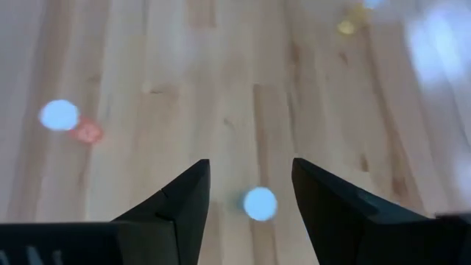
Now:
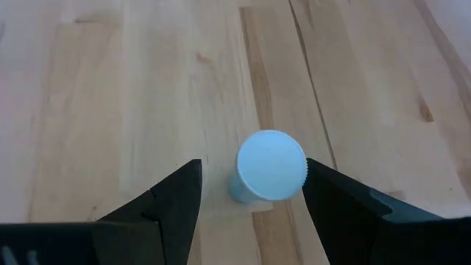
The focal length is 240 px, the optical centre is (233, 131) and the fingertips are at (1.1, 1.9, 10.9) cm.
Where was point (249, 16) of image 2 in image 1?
[258, 95]
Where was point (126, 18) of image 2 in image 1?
[182, 91]
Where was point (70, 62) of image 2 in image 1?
[149, 121]
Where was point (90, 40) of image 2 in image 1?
[160, 105]
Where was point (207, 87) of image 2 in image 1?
[229, 142]
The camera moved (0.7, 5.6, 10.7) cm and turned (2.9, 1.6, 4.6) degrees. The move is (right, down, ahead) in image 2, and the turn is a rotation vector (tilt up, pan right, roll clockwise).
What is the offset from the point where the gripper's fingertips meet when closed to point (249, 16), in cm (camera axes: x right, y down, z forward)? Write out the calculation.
Match in image 1: (258, 95)
Lens distortion: small
With the camera's turn undone = (258, 95) rotated by (-2.9, -1.6, -4.6) degrees = (249, 106)
Shift in y = 106 − 16 = 90 px
Pixels from centre = 106 − 131 = -25 px
Depth = (focal length × move down − pixels from centre × move ahead) / shift = (240 × 5.6 − (-25) × 10.7) / 90 = (1344 − (-267.5)) / 90 = 1611.5 / 90 = 17.9 cm
Right of the camera = (x − centre x) × depth / focal length = (249 − 233) × 17.9 / 240 = 1.2 cm
Down from the camera = (y − centre y) × depth / focal length = (16 − 131) × 17.9 / 240 = -8.6 cm
From the fingertips = (right, down, depth) − fingertips = (1.2, -8.6, 17.9) − (1.1, 1.9, 10.9) = (0.1, -10.5, 7.0) cm
Between the fingers? no
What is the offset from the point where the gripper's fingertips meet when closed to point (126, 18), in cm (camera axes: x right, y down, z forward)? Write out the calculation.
Match in image 1: (182, 91)
Lens distortion: small
With the camera's turn undone = (182, 91) rotated by (-2.9, -1.6, -4.6) degrees = (173, 108)
Shift in y = 108 − 18 = 90 px
Pixels from centre = 108 − 131 = -23 px
Depth = (focal length × move down − pixels from centre × move ahead) / shift = (240 × 5.6 − (-23) × 10.7) / 90 = (1344 − (-246.1)) / 90 = 1590.1 / 90 = 17.7 cm
Right of the camera ≈ -8.0 cm
Down from the camera ≈ -8.5 cm
From the fingertips = (right, down, depth) − fingertips = (-8.0, -8.5, 17.7) − (1.1, 1.9, 10.9) = (-9.1, -10.4, 6.8) cm
Between the fingers? no
